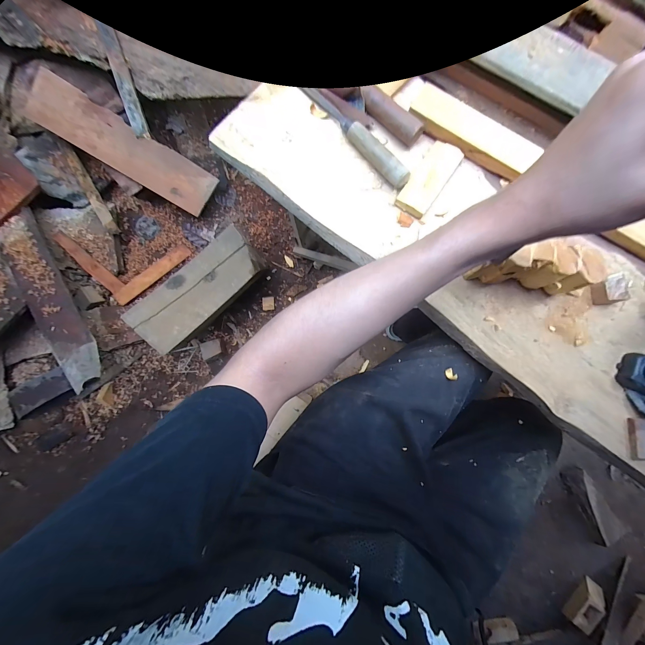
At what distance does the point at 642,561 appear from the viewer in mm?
931

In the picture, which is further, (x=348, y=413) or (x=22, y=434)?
(x=22, y=434)

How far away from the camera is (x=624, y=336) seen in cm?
40.2

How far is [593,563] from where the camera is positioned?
3.077ft

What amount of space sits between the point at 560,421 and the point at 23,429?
1558 mm

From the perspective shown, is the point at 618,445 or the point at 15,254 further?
the point at 15,254

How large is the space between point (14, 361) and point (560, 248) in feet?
5.033

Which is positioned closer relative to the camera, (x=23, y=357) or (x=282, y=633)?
(x=282, y=633)

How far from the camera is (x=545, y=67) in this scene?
14.87 inches

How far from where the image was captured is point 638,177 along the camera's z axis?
0.475 feet

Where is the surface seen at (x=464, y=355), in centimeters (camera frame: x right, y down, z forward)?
(22.5, 5.2, 43.8)

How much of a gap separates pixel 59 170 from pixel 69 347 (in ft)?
2.009

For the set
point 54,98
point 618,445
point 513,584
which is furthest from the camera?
point 513,584

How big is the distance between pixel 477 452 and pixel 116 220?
1263 mm

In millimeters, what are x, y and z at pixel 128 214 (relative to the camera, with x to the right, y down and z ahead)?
(-742, -411, 1054)

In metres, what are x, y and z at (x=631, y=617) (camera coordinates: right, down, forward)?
(0.988, 0.943, 0.881)

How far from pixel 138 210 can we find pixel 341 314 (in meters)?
1.170

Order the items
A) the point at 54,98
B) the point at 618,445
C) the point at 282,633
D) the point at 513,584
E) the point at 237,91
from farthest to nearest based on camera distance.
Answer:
the point at 513,584
the point at 54,98
the point at 237,91
the point at 618,445
the point at 282,633

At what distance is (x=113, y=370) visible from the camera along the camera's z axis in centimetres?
101.6

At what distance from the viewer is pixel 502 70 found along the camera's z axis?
0.388 meters

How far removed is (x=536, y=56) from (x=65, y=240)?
1281mm

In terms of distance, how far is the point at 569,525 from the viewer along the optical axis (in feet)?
3.135

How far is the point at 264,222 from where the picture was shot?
105.3 cm
